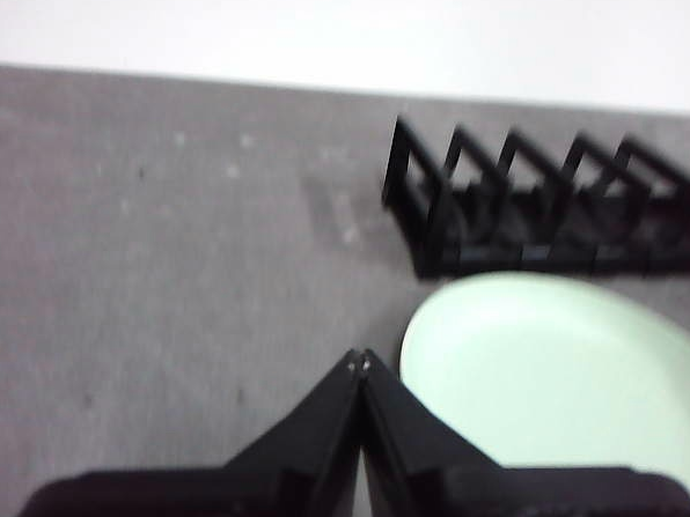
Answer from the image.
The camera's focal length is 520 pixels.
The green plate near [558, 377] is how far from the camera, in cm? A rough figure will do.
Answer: 31 centimetres.
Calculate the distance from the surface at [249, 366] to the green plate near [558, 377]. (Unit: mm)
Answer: 179 millimetres.
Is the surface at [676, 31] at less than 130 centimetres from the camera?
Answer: Yes.
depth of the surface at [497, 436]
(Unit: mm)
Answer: 266 millimetres.
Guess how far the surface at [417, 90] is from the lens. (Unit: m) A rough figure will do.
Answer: 0.74 metres.
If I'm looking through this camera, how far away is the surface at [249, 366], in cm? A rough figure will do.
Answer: 29 centimetres.
